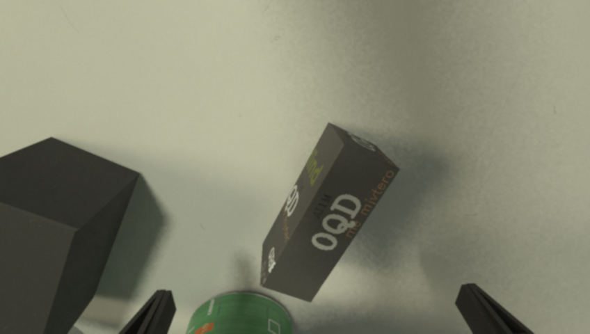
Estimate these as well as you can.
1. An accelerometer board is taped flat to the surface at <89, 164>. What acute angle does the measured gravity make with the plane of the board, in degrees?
0
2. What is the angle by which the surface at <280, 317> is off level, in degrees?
90
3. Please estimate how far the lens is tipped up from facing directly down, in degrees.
23
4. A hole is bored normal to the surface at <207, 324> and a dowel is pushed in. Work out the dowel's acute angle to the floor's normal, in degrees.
90
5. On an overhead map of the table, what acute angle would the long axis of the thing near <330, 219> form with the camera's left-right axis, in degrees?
64
